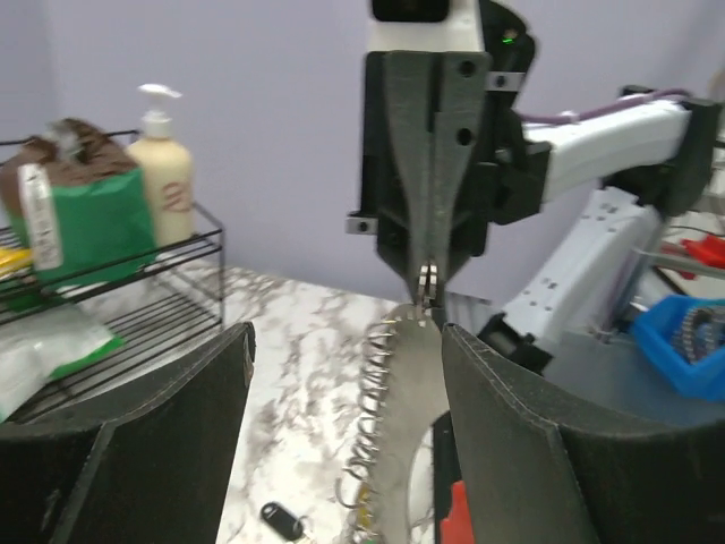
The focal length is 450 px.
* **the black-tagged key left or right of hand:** left
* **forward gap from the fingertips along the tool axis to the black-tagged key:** 9 millimeters
